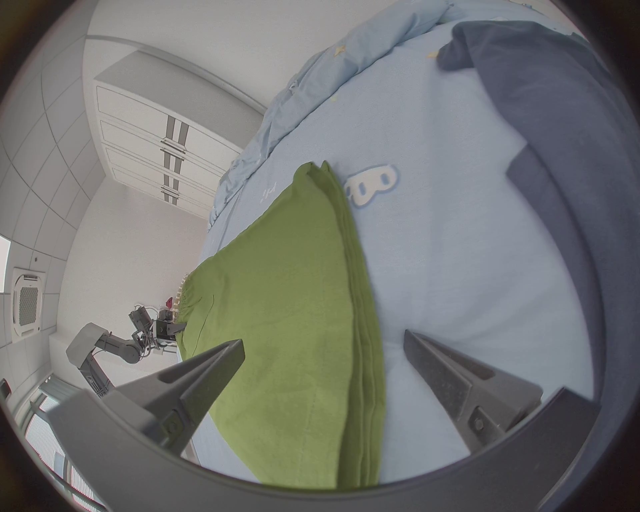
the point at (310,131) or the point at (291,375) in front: the point at (291,375)
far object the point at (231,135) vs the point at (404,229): the point at (231,135)
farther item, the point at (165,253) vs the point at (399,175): the point at (165,253)
